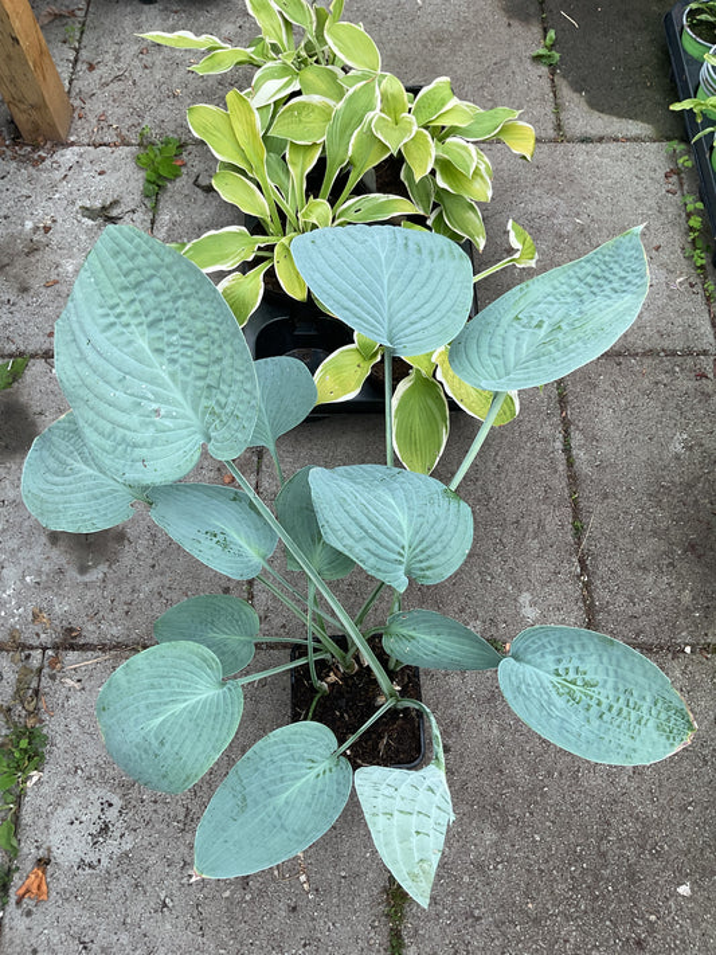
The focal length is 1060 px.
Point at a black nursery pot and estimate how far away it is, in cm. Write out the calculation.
Pixel: (360, 707)
Endpoints: (292, 658), (425, 751)
Span in pixels = sqrt((425 - 292)^2 + (751 - 658)^2) = 162 px
Real span: about 16.9 cm
Depth = focal length * real span / span in pixels = 1060 * 16.9 / 162 = 110.6 cm
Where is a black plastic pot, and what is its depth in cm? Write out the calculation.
Pixel: (379, 727)
Endpoints: (290, 674), (425, 743)
Span in pixels = sqrt((425 - 290)^2 + (743 - 674)^2) = 152 px
Real span: about 15.8 cm
Depth = focal length * real span / span in pixels = 1060 * 15.8 / 152 = 110.2 cm
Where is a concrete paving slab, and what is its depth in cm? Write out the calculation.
Pixel: (648, 494)
Endpoints: (637, 357), (658, 645)
Span in pixels = sqrt((658 - 637)^2 + (645 - 357)^2) = 289 px
Real span: about 35.9 cm
Depth = focal length * real span / span in pixels = 1060 * 35.9 / 289 = 131.7 cm
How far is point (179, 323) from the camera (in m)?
0.752
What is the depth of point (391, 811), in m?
0.785
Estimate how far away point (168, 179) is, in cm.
150.3
